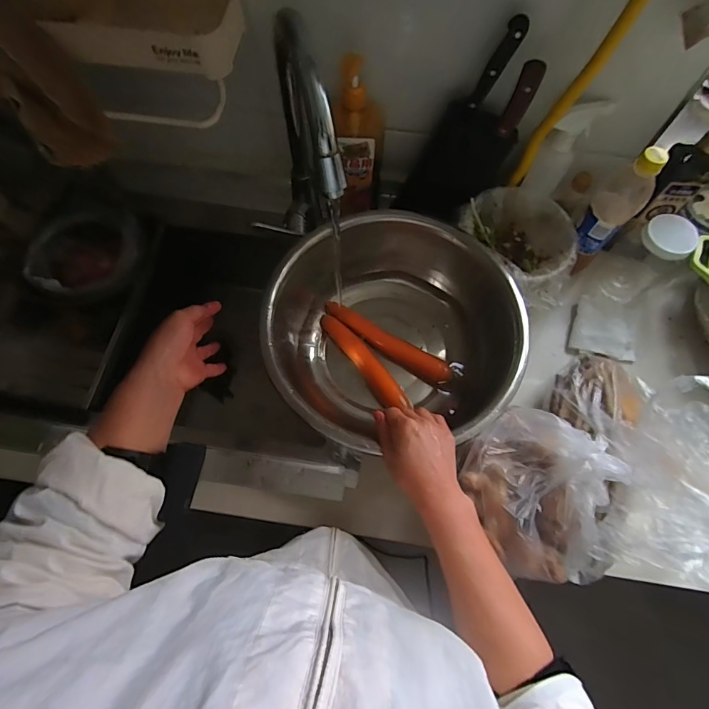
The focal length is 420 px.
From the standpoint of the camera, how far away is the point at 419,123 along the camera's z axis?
0.91 meters

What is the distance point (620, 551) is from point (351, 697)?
42.4cm

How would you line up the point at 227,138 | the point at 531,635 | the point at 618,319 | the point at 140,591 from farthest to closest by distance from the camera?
the point at 227,138 → the point at 618,319 → the point at 531,635 → the point at 140,591

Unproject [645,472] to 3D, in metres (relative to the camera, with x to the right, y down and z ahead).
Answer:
(0.341, 0.139, 0.493)

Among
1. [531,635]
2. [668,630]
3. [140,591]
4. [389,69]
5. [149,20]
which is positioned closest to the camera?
[140,591]

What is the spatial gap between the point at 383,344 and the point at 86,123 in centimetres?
48.4

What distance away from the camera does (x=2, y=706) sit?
6.83 inches

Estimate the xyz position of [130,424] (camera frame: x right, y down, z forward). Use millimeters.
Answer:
(-206, 64, 386)

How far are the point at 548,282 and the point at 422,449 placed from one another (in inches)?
13.03

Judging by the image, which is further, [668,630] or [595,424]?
[668,630]

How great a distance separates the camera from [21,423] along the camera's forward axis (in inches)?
27.71

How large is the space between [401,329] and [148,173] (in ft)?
1.74

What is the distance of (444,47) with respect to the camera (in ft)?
2.69

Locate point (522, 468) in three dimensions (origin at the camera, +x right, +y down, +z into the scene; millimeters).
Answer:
(190, 129, 474)

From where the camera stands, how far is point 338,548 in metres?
0.48

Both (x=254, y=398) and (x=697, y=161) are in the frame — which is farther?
(x=254, y=398)

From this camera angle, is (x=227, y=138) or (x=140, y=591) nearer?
(x=140, y=591)

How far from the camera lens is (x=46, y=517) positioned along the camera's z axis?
0.32 metres

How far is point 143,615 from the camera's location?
0.801 feet

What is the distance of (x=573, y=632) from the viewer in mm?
1498

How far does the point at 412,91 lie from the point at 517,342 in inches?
25.12

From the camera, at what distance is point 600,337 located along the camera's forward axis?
653 mm

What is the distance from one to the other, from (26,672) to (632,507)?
1.893 feet
